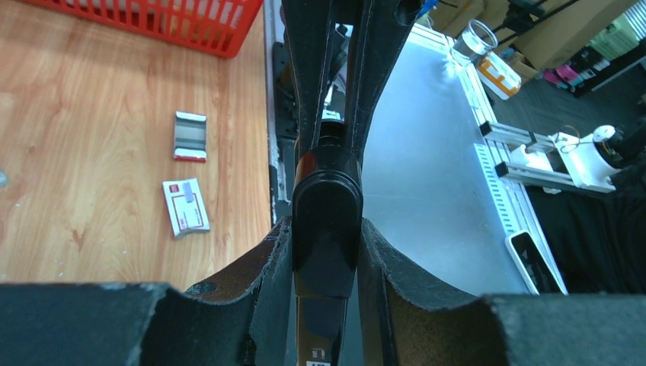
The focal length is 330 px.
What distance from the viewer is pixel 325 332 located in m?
0.162

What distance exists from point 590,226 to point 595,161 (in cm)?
17.9

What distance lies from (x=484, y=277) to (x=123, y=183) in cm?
55.7

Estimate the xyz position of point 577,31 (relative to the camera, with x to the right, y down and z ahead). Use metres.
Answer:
(2.098, -1.305, 2.752)

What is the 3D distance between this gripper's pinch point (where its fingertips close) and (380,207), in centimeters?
38.4

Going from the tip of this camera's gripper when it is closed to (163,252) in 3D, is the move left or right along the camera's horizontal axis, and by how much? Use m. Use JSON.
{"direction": "left", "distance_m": 0.180}

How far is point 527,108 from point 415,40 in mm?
2803

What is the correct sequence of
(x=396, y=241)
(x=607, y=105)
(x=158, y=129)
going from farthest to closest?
(x=607, y=105), (x=396, y=241), (x=158, y=129)

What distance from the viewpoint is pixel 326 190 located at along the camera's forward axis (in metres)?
0.123

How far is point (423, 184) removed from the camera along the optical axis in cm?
59.5

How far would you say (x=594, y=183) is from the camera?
0.817 m

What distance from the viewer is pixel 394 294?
2.78 inches

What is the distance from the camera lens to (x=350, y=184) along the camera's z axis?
12.5 centimetres

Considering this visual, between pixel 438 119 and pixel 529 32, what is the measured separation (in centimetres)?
317.6

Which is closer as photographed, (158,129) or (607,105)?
(158,129)

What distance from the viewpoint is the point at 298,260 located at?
136mm

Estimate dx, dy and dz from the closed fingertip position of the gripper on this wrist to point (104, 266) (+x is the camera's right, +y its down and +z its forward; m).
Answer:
(-0.225, 0.064, 0.180)

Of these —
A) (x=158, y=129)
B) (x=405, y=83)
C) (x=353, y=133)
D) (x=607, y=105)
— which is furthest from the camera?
(x=607, y=105)

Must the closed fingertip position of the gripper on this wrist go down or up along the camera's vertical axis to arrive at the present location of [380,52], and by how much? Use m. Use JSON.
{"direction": "up", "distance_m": 0.065}

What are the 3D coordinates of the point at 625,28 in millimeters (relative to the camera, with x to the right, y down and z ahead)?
(2909, -1542, 3200)

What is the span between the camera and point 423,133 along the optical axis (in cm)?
66.3

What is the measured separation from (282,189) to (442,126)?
0.416 metres

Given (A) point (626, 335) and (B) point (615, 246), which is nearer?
(A) point (626, 335)

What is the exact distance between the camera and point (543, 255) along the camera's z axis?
0.655 metres

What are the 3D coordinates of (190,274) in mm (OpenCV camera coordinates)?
(-152, 98, 362)

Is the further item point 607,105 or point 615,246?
point 607,105

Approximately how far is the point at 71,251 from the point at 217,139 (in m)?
0.208
